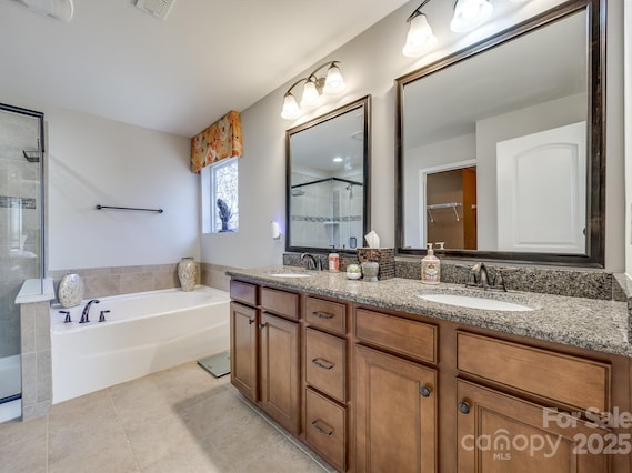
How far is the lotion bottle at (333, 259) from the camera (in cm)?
194.5
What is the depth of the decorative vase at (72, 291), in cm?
272.3
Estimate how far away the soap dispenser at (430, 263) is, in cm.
140.8
